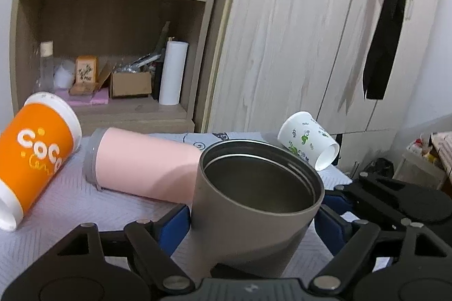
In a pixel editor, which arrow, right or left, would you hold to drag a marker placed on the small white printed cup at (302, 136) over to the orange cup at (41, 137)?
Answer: Left
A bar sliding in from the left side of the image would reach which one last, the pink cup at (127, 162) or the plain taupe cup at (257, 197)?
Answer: The plain taupe cup
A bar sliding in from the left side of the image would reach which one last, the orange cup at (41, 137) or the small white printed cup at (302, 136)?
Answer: The small white printed cup
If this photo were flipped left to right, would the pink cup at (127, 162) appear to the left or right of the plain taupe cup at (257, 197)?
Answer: Right
